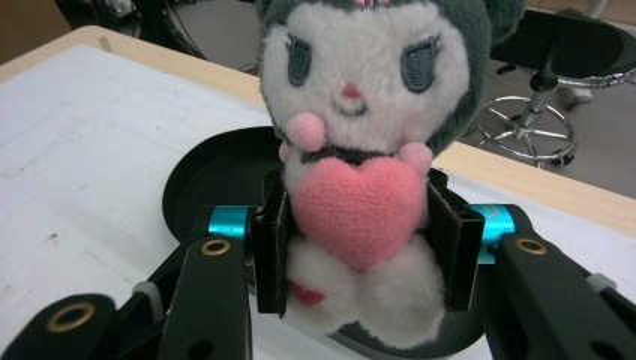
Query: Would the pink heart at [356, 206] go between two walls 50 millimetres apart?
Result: Yes
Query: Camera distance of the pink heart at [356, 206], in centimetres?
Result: I'd say 6.5 centimetres.
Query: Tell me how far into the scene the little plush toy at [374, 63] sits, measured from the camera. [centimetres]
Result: I'd say 6.4 centimetres.
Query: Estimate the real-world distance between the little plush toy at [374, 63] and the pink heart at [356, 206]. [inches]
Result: About 1.1 inches, straight-line.
